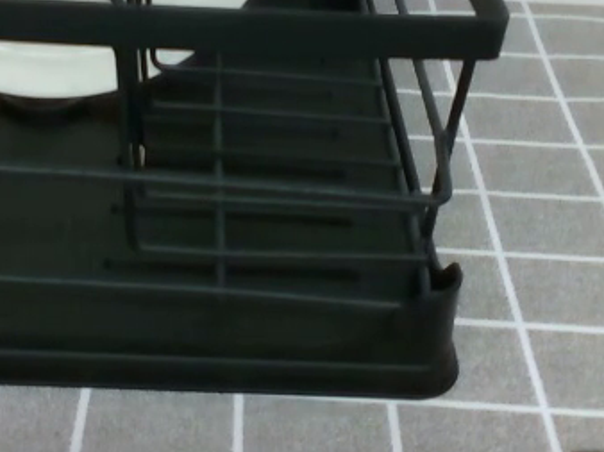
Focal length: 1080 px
From the look of it, point column 536, row 150 is 528 millimeters from the camera.
In terms of distance to the camera, between point column 531, row 410 and point column 279, row 170 the larger belongs to point column 279, row 170.
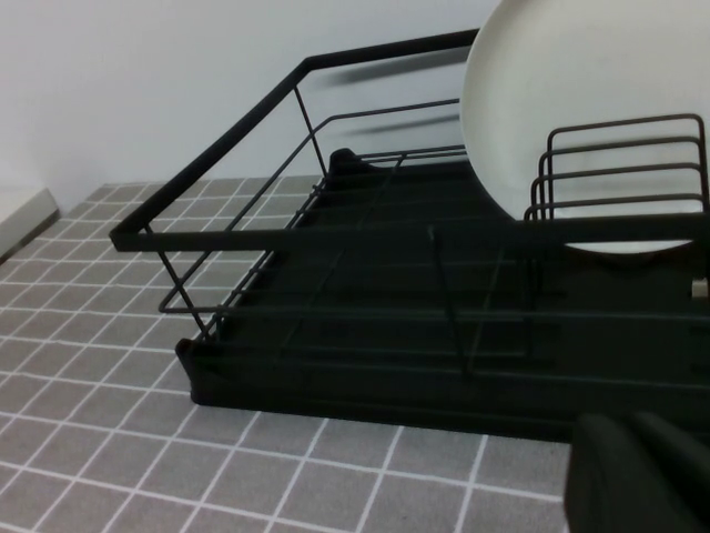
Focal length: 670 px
From the look of it, point column 417, row 170 is 701 millimeters from the camera.
In terms of distance to the camera, between point column 483, row 512 and point column 144, row 404 the larger belongs to point column 144, row 404.
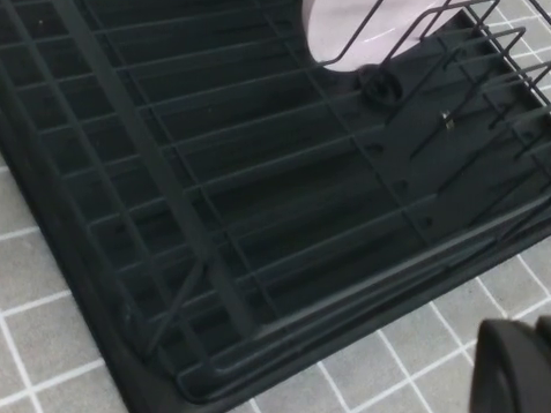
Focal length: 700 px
From the look of it, point column 97, row 22 is 436 millimeters from the camera.
In terms of distance to the camera, between point column 242, row 325 and point column 543, row 270 the larger belongs to point column 543, row 270.
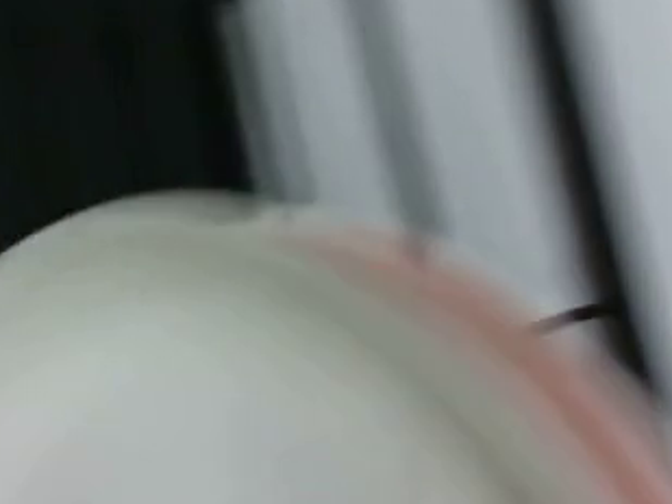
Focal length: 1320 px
From the look of it, point column 327, row 42 is 388 millimeters from the camera.
In terms of distance to the camera, between point column 583, row 101 and point column 222, row 18 the larger belongs to point column 222, row 18.
